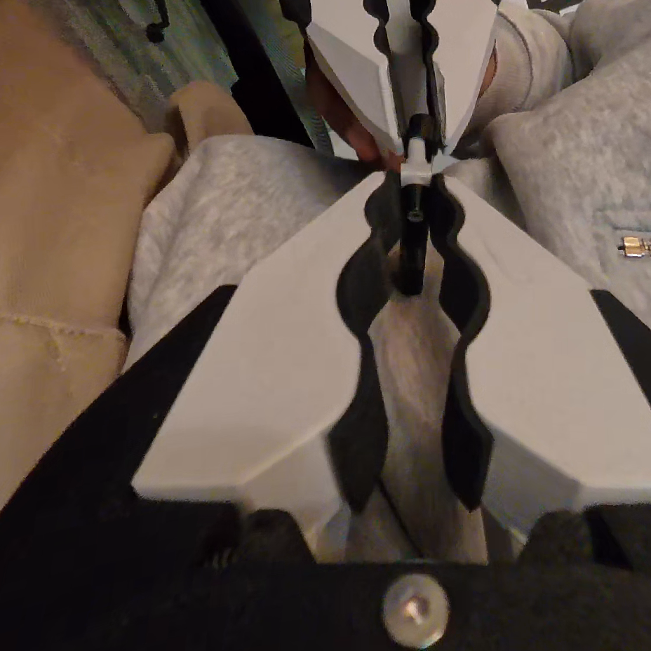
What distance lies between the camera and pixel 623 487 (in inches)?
2.51

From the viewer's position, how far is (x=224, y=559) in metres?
0.068

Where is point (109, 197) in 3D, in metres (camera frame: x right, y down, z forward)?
(-0.066, -0.043, 0.190)

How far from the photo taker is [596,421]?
7.0 centimetres

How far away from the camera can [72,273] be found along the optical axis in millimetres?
157

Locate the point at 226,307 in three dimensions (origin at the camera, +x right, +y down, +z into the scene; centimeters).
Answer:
(-1.5, -0.4, 9.4)

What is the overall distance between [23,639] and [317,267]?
5.8 cm

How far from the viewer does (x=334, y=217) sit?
0.111 meters

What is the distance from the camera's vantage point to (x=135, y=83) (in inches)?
72.39

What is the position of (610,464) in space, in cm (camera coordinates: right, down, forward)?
(3.4, 1.6, 6.6)

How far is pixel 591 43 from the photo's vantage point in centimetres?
30.4

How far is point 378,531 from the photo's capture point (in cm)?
15.1

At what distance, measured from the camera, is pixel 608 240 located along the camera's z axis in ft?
0.607
